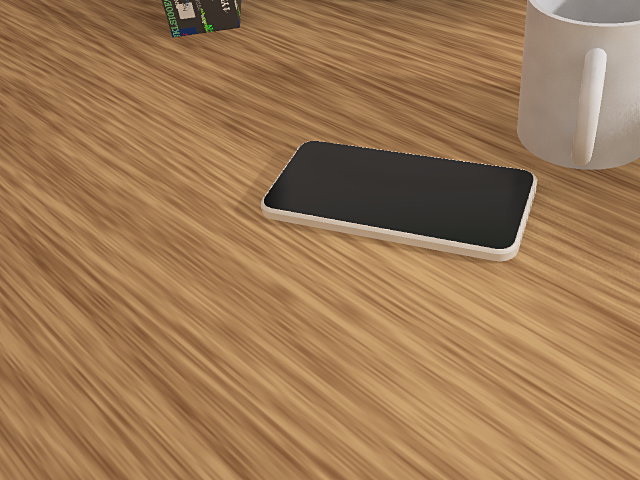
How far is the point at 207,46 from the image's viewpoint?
0.562 m

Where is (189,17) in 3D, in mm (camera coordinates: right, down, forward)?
(-106, -181, 571)

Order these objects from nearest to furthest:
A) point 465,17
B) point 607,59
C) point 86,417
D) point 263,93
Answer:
1. point 86,417
2. point 607,59
3. point 263,93
4. point 465,17

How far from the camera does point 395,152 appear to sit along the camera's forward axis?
1.357 ft

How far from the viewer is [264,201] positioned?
0.395 metres

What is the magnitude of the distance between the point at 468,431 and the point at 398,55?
31.3 centimetres

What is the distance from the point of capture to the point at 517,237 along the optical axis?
1.148 feet

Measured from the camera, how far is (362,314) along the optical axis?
33.6 centimetres

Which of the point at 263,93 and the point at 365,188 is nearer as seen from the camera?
the point at 365,188

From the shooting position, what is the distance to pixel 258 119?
47.4 centimetres

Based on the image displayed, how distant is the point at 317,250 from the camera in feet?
1.222

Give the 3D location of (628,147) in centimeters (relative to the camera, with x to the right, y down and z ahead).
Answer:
(16.9, -5.1, 38.5)

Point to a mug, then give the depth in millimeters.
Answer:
[561, 78], 365 millimeters

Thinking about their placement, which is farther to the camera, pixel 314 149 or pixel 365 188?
pixel 314 149

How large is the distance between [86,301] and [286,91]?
0.213 m

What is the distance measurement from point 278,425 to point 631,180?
233 mm

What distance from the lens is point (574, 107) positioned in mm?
371

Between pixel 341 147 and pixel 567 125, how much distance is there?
129 mm
